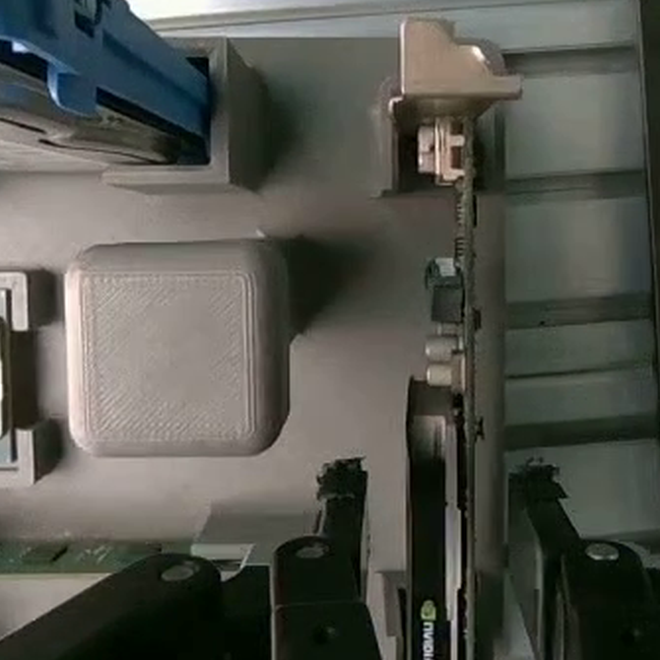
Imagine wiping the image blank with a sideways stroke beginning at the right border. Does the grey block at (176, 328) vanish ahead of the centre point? no
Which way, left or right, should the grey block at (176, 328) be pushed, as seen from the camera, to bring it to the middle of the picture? right
